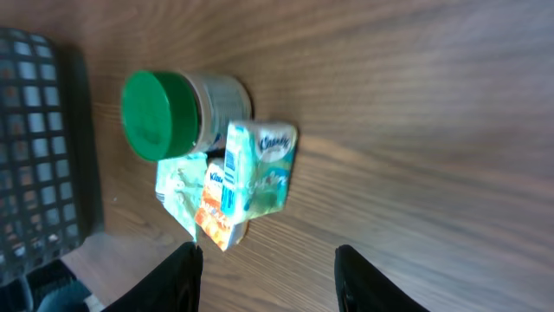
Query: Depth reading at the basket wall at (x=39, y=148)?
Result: about 39.4 cm
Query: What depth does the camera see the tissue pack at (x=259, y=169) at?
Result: about 20.1 cm
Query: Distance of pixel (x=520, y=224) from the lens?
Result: about 15.0 cm
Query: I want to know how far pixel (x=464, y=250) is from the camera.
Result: about 16.8 cm
